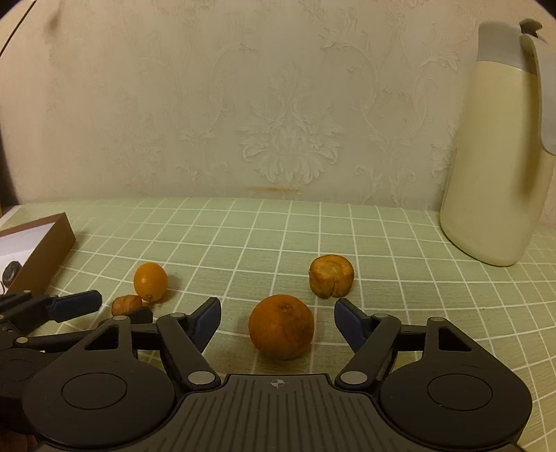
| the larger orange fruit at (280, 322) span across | 4.2 cm |
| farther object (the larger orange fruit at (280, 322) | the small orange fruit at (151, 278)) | the small orange fruit |
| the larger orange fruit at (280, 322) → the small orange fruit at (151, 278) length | 11.8 cm |
